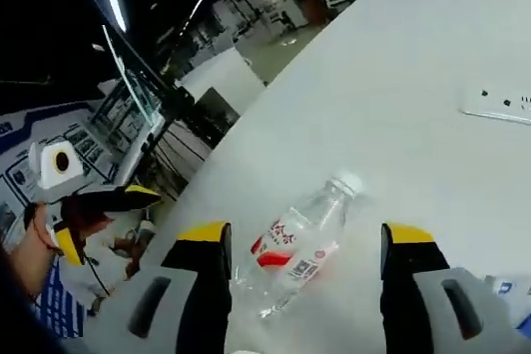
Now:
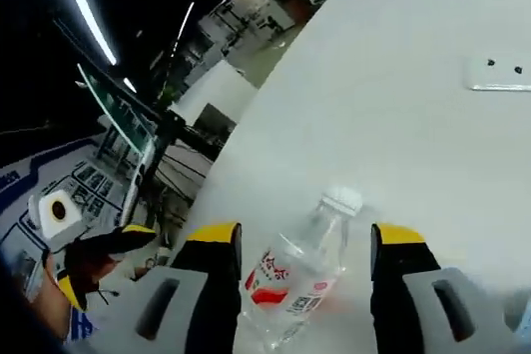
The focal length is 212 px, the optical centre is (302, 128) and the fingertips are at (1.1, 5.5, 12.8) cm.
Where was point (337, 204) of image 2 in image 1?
[343, 185]
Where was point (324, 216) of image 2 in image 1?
[329, 196]
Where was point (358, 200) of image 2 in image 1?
[358, 186]
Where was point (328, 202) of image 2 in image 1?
[335, 183]
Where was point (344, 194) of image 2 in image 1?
[349, 179]
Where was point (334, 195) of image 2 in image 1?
[341, 179]
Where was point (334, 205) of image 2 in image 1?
[340, 186]
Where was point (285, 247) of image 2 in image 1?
[294, 217]
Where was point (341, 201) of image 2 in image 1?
[346, 184]
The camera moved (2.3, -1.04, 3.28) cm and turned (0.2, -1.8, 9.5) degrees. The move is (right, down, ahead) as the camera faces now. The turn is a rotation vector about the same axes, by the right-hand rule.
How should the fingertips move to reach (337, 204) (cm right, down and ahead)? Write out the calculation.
Same point in image 1: (343, 185)
Lens distortion: too large to triangulate
Depth by eye ≈ 14.2 cm
Right of the camera ≈ 2.5 cm
Down from the camera ≈ 5.4 cm
Offset = (right, down, depth) - fingertips = (2.5, 5.4, 14.2) - (1.1, 5.5, 12.8) = (1.4, -0.1, 1.4) cm
Between the fingers? maybe
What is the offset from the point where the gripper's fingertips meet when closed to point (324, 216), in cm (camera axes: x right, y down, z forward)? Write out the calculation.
Same point in image 1: (329, 196)
Lens distortion: too large to triangulate
Depth by eye ≈ 14.2 cm
Right of the camera ≈ 1.6 cm
Down from the camera ≈ 6.3 cm
Offset = (right, down, depth) - fingertips = (1.6, 6.3, 14.2) - (1.1, 5.5, 12.8) = (0.5, 0.8, 1.4) cm
Between the fingers? maybe
